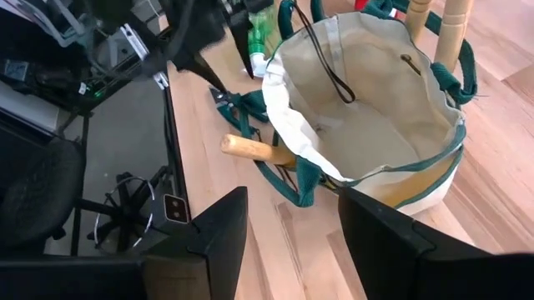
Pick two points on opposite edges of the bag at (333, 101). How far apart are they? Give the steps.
True size ≈ 17.1 cm
Opposite edges: (263, 96), (460, 111)
Size in the image = √((460 − 263)² + (111 − 96)²) = 198 px
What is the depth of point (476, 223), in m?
0.27
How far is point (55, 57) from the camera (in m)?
2.47
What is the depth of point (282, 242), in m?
0.35
